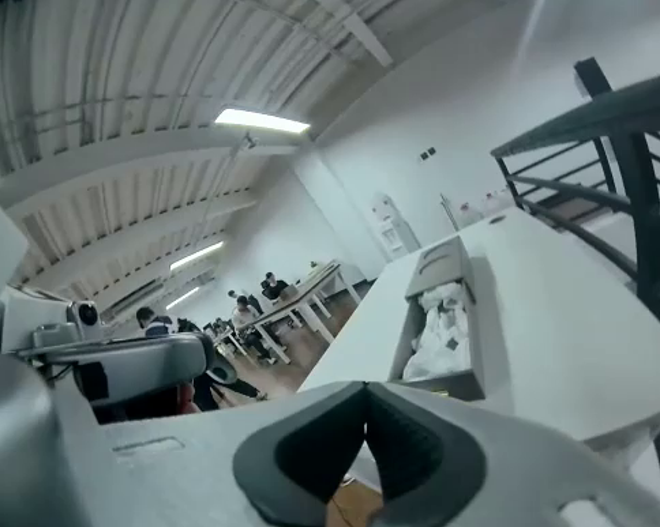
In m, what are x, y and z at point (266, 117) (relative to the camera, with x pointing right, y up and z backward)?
(-0.612, 1.319, -1.680)

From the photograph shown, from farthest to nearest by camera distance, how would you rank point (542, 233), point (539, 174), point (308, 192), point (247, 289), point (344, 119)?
1. point (247, 289)
2. point (308, 192)
3. point (344, 119)
4. point (539, 174)
5. point (542, 233)

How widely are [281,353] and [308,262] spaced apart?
186.5 cm

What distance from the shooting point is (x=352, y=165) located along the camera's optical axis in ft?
9.345

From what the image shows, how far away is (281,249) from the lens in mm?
4107

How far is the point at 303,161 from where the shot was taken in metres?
3.027

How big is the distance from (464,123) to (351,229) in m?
2.130

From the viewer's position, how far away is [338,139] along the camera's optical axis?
9.120 ft

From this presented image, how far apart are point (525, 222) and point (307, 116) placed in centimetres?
331.7

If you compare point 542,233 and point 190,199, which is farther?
point 190,199

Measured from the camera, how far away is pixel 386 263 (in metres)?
3.066

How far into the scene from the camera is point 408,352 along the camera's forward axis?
270mm

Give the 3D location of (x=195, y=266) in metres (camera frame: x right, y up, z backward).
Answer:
(-3.390, -0.034, -4.889)

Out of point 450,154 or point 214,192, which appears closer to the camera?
point 450,154

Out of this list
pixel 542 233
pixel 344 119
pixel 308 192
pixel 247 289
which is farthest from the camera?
pixel 247 289

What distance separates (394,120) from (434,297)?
9.514 ft

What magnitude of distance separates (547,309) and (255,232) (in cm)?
453.1

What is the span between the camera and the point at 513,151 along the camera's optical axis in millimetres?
715

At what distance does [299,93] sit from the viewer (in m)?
2.261

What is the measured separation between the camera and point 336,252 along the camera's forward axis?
3567mm

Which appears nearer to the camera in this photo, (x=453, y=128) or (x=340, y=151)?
(x=453, y=128)

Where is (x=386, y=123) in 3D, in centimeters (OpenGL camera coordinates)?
(68.9, 189.4, -240.5)

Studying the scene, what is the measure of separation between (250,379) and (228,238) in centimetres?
324.6
